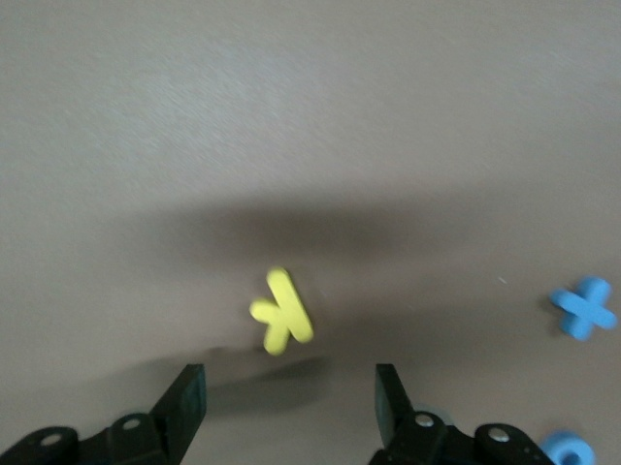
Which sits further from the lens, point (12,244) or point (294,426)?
point (294,426)
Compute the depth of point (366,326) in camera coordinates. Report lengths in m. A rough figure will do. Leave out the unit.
0.17
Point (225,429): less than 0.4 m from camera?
yep
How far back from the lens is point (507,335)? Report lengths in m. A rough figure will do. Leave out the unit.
0.18
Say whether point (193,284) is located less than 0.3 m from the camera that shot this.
yep
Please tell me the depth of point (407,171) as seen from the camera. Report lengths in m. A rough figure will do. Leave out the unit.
0.16
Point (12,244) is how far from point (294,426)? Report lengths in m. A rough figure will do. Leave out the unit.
0.15
